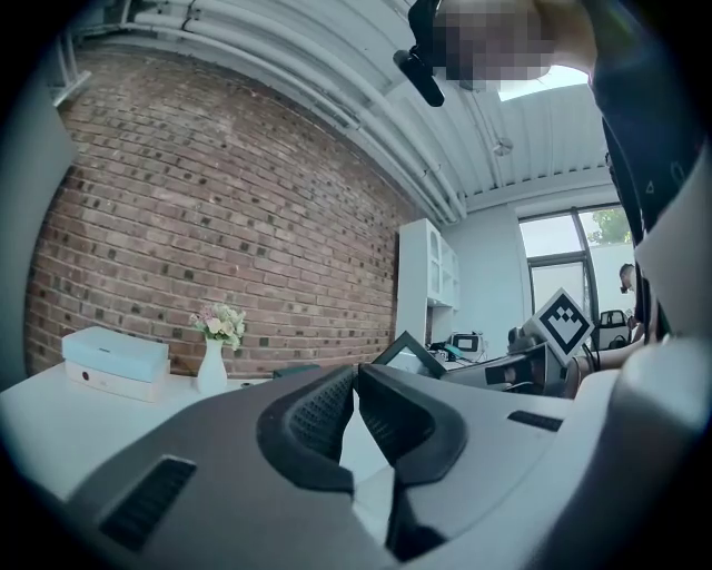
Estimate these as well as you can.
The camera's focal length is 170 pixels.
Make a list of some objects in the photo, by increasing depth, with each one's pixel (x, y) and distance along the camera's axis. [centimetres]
- white vase: [211, 377]; 41.3 cm
- flower bouquet: [220, 324]; 42.4 cm
- white cabinet: [428, 275]; 125.3 cm

